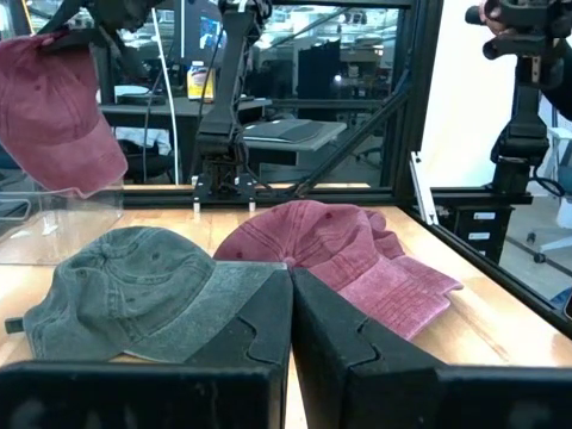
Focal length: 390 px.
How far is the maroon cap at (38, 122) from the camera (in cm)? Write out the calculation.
True size ~ 18.6 cm
Endpoints: (11, 38), (61, 191)
Size in the image = sqrt((61 - 11)**2 + (191 - 38)**2) = 161 px
Depth = focal length * true size / size in the image = 390 * 18.6 / 161 = 45.1 cm
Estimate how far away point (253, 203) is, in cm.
74.3
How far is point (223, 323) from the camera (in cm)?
35.1
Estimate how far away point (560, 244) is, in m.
2.078
